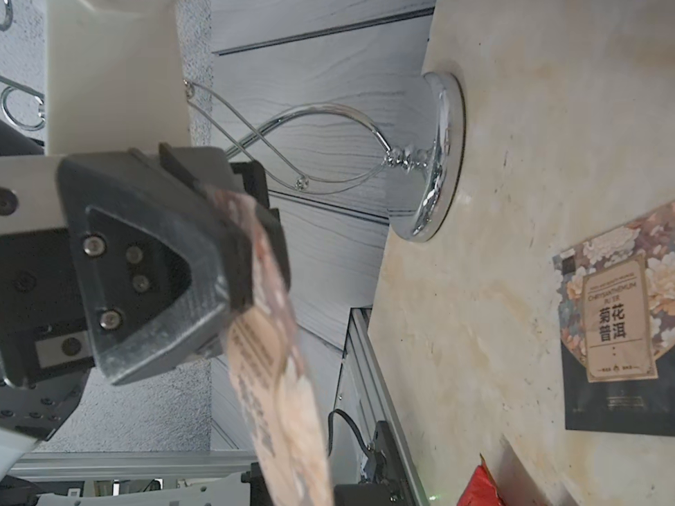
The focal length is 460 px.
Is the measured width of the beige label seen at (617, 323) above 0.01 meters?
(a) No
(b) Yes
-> (b)
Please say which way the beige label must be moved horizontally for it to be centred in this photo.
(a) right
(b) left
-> (b)
